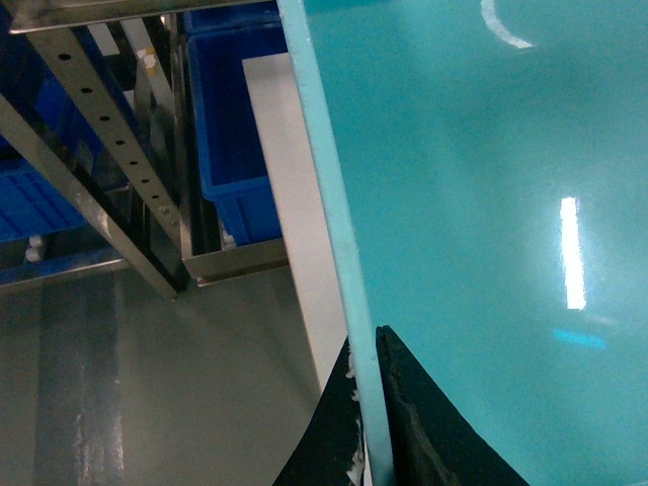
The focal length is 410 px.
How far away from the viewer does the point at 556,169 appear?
0.178 meters

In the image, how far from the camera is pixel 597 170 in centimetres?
17.9

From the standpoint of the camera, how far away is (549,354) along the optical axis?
16.7 centimetres

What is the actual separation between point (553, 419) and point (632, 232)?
0.287ft

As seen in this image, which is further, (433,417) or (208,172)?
(208,172)

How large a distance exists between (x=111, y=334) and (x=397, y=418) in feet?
3.528

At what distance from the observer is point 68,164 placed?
589 millimetres

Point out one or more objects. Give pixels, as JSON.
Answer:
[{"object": "steel shelf", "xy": [112, 153]}]

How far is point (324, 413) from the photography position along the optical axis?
69mm

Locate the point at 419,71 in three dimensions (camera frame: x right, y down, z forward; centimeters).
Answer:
(3.8, -7.8, 17.5)

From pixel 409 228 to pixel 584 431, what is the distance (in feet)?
0.356

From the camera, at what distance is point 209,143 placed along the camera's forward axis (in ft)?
2.484

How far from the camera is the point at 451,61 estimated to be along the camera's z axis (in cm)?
17.7

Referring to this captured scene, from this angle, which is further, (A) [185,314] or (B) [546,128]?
(A) [185,314]

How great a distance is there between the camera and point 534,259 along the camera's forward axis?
0.172 meters

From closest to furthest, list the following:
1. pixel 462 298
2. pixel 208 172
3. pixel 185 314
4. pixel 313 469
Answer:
pixel 313 469 → pixel 462 298 → pixel 208 172 → pixel 185 314

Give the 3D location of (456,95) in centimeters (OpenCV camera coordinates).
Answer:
(5.4, -6.9, 17.8)

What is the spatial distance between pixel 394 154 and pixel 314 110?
0.105m
